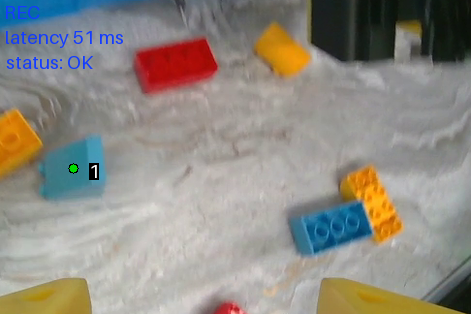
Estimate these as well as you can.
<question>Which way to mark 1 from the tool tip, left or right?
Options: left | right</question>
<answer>left</answer>
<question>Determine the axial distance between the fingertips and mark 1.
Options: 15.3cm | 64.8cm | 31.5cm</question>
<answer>15.3cm</answer>
